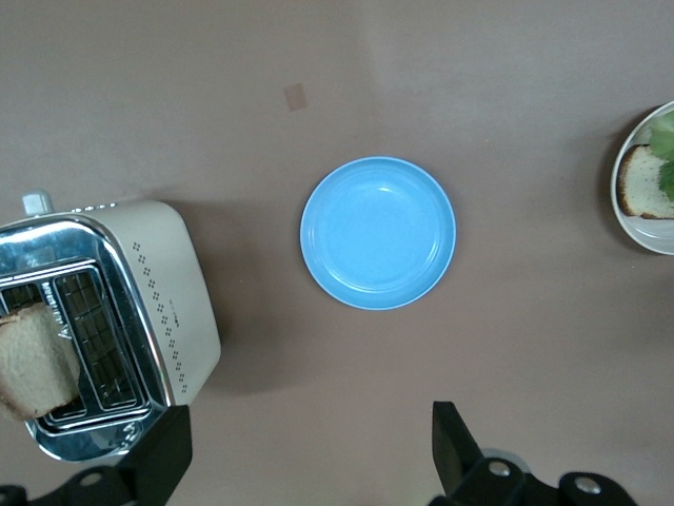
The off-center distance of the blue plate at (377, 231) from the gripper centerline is 5.8 centimetres to the right.
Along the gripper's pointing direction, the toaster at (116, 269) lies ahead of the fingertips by 20.8 centimetres.
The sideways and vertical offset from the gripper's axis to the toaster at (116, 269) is 19.4 centimetres to the left and 3.3 centimetres up.
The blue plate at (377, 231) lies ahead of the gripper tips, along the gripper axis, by 37.7 centimetres.
